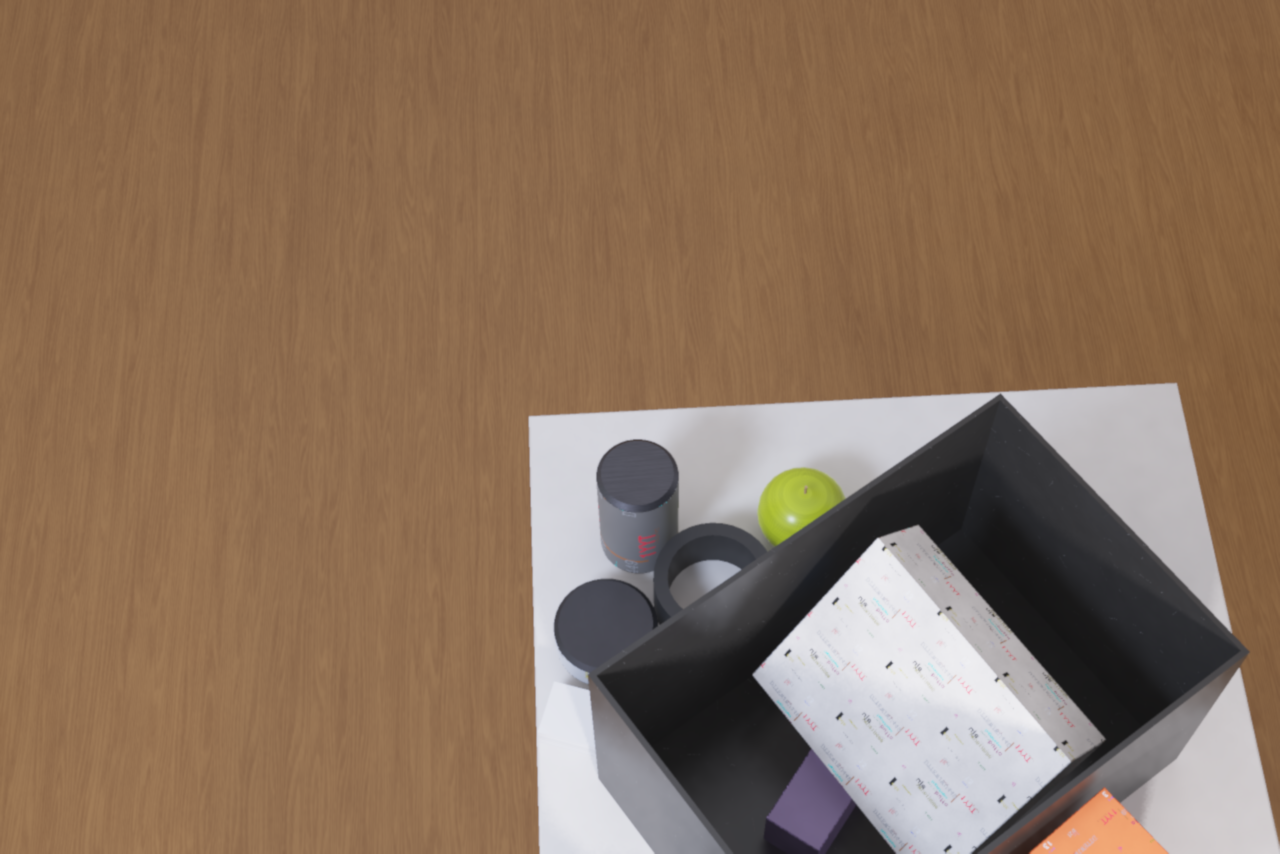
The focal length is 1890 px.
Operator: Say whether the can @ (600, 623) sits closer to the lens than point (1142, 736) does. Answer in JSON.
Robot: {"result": false}
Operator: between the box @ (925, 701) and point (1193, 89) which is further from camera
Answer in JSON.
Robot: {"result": "point (1193, 89)"}
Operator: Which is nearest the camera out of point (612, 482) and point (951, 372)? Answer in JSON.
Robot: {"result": "point (612, 482)"}
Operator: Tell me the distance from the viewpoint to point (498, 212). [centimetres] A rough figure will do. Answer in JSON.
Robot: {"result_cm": 265}
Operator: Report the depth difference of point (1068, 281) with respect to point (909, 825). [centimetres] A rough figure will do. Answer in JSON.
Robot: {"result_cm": 120}
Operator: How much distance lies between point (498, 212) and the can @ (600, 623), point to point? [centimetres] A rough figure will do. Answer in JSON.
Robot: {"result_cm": 122}
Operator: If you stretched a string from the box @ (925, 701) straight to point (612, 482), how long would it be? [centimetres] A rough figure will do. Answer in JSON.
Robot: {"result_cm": 31}
